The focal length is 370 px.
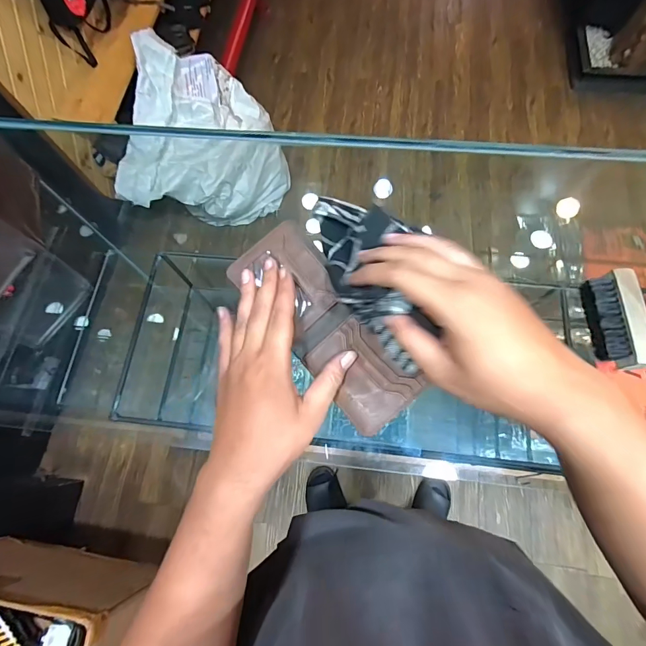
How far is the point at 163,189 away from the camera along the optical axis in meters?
1.541

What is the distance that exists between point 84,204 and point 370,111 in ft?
5.248

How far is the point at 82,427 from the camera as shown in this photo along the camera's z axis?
5.074 feet

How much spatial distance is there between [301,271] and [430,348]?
0.523 ft

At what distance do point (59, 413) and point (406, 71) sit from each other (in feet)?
8.659

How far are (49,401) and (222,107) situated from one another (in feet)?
4.741

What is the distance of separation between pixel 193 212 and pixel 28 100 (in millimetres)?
734

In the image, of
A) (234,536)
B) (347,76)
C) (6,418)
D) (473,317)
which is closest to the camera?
(473,317)

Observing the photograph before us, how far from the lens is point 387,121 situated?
6.977 ft

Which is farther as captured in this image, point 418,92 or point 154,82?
point 418,92

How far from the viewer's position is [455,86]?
2183 mm

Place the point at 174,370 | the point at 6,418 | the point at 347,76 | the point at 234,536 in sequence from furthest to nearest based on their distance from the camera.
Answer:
the point at 347,76 > the point at 6,418 > the point at 174,370 > the point at 234,536

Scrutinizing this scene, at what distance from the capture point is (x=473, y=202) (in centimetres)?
187.3

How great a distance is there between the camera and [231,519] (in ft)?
0.953

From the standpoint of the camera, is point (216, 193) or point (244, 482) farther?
point (216, 193)

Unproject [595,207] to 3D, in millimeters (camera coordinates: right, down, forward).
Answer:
(1522, -648, 2068)

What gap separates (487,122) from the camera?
80.86 inches

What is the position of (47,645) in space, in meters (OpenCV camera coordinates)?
(-0.658, 0.772, 0.886)

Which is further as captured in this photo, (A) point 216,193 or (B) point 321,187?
(B) point 321,187

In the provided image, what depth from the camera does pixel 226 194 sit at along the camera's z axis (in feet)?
5.413

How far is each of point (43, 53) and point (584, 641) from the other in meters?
1.941

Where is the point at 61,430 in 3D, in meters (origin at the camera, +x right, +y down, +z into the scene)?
(-1.099, 0.454, 1.557)

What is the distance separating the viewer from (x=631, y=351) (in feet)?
1.144
